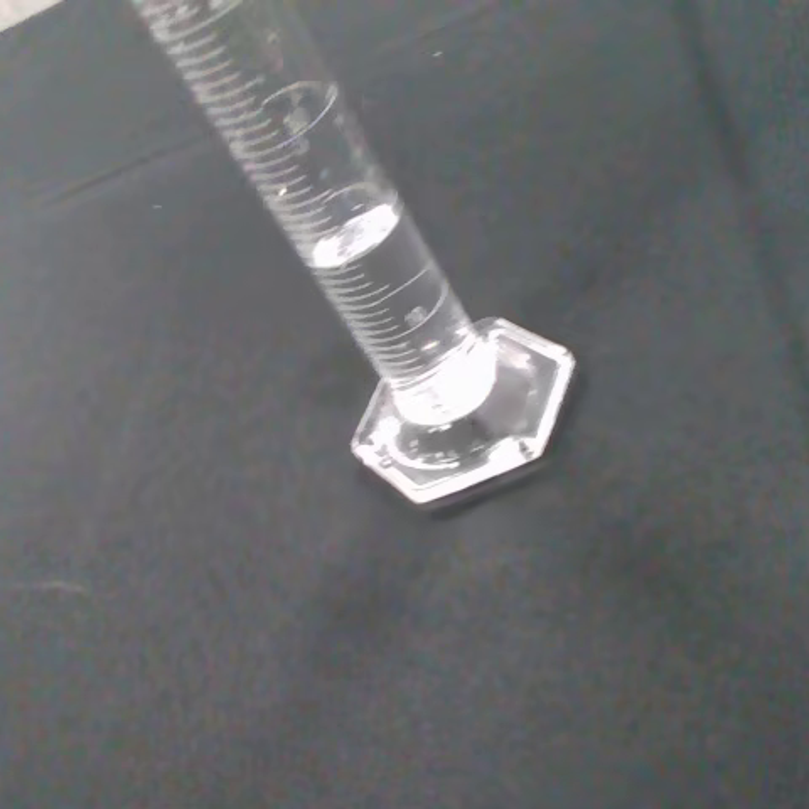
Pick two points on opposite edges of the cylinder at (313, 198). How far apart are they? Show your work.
Actual size: about 2.5 cm
Edges: (278, 221), (374, 159)
Size in the image = sqrt((374 - 278)^2 + (221 - 159)^2) = 114 px
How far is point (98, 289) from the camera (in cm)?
43.7
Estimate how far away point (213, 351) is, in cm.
36.0
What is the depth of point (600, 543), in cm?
23.0
